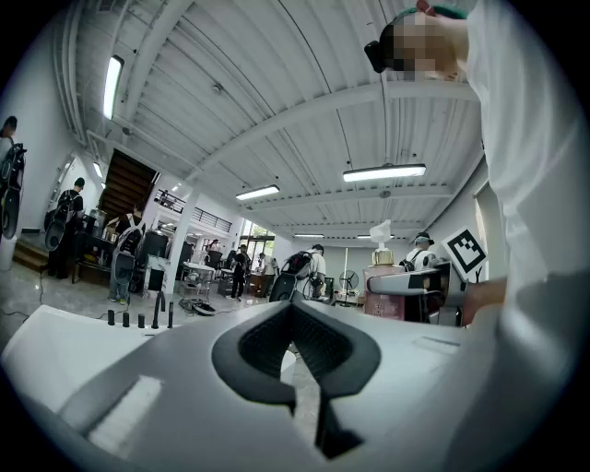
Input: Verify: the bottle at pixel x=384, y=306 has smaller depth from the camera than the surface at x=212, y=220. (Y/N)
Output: Y
